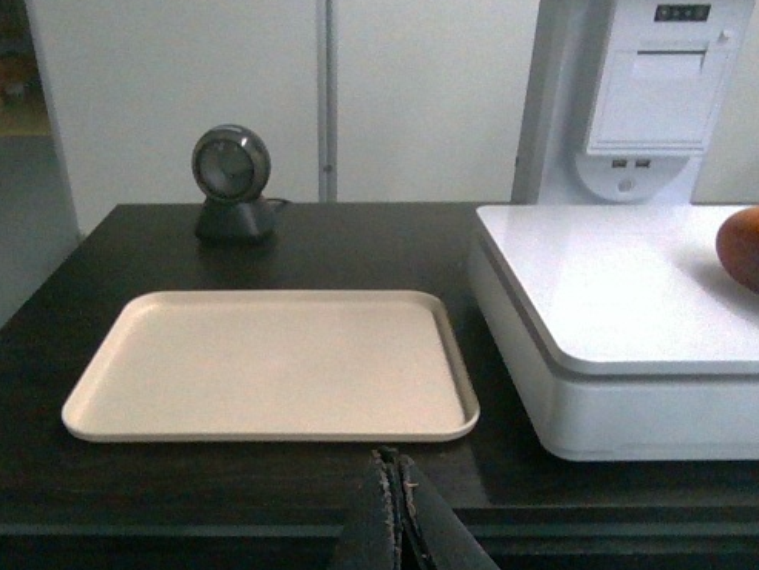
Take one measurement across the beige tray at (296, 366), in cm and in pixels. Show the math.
Real size ≈ 30.0 cm
Endpoints: (88, 366), (464, 366)
Size in the image = 464 - 88 = 376 px
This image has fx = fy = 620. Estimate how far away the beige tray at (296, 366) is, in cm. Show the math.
Distance = focal length · real size / size in the image = 620 · 30.0 / 376 = 49.5 cm
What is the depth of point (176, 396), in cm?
47.4
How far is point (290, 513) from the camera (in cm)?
38.0
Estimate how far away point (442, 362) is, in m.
0.510
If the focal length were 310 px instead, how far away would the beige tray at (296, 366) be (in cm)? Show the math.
Distance = focal length · real size / size in the image = 310 · 30.0 / 376 = 24.7 cm
